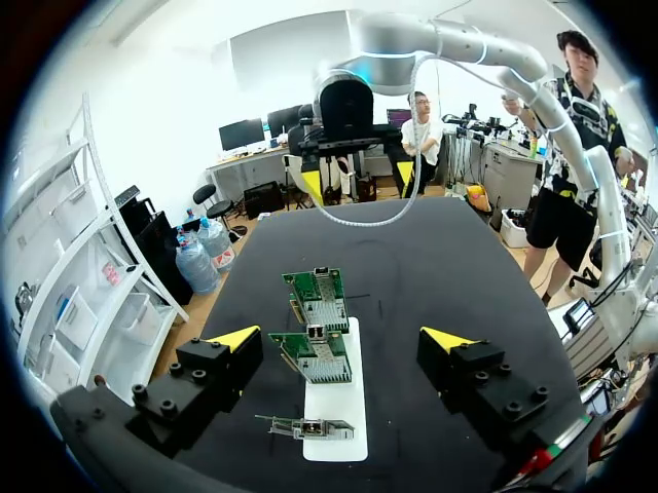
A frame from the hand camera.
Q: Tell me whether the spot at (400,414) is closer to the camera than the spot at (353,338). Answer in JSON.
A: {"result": true}
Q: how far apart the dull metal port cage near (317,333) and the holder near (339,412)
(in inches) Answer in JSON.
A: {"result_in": 6.2}
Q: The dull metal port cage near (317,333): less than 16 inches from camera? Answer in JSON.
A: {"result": true}
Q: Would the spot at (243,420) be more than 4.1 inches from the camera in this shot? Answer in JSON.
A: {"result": true}
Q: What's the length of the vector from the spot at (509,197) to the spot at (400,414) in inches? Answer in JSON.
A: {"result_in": 79.5}
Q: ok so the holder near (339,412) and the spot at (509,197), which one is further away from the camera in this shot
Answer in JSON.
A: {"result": "spot at (509,197)"}
